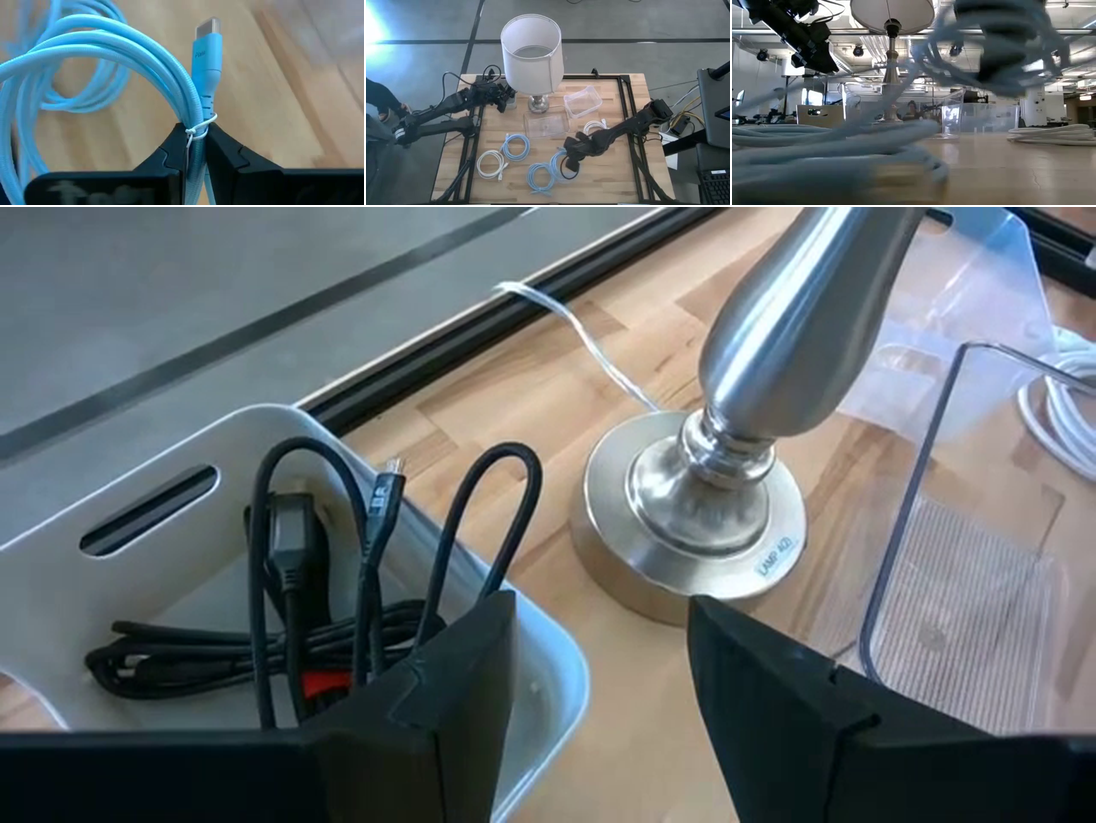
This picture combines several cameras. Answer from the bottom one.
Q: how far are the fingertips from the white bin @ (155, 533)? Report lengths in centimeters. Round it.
22
